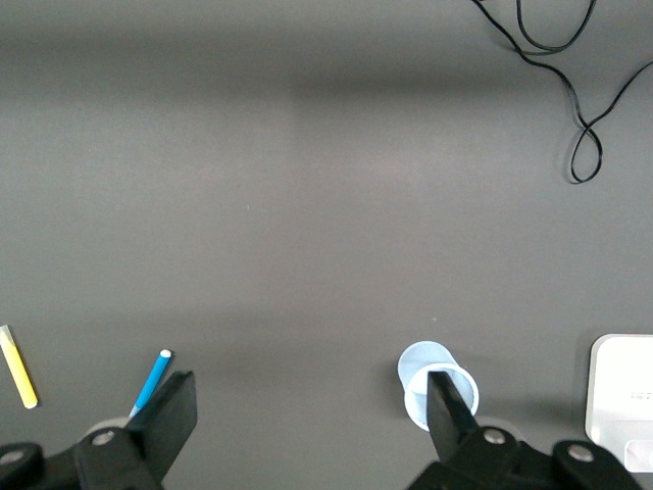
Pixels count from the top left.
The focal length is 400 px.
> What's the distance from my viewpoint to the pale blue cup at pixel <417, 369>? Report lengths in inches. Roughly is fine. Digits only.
20
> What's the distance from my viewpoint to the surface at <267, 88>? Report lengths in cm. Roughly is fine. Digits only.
54
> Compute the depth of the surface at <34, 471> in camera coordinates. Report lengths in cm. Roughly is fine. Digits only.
10
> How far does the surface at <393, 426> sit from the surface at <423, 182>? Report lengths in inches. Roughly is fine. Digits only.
14
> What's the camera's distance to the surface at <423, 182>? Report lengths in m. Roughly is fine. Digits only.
0.55
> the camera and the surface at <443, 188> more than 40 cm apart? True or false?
True.
